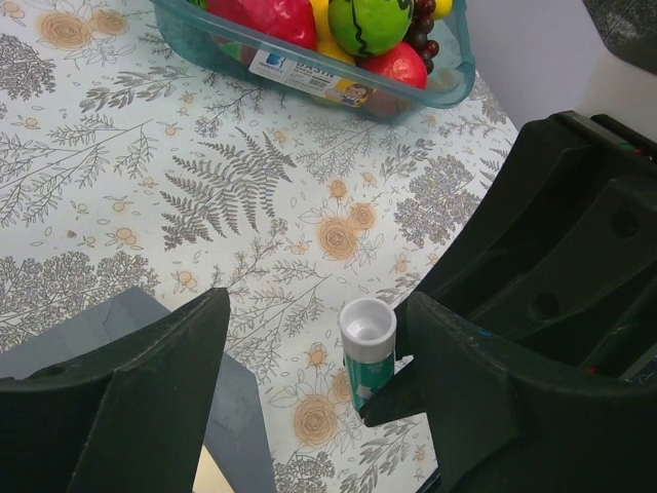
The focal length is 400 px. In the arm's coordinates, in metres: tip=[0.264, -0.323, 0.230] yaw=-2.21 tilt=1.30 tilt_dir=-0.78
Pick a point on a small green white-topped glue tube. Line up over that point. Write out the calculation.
Small green white-topped glue tube: pixel (368, 320)
Where the gripper would land: (208, 361)
Error right in the picture ≈ 0.013 m
Error up in the picture ≈ -0.010 m (measured in the arm's xy plane; from this camera angle, the point appears above the landing spot)
Picture right, in the arm's axes = (cos(yaw), sin(yaw)) = (cos(-2.21), sin(-2.21)) = (-0.597, -0.803)
Picture up, in the arm's axes = (-sin(yaw), cos(yaw)) = (0.803, -0.597)
Move = error right · picture right + error up · picture up = 0.013 · (-0.597, -0.803) + (-0.010) · (0.803, -0.597) = (-0.016, -0.004) m
Goal = tip + move = (0.264, -0.323) + (-0.016, -0.004) = (0.248, -0.327) m
Length of the move = √((-0.016)² + (-0.004)²) = 0.016 m
Lined up before moving (within 0.02 m)? 0.016 < 0.02, so yes
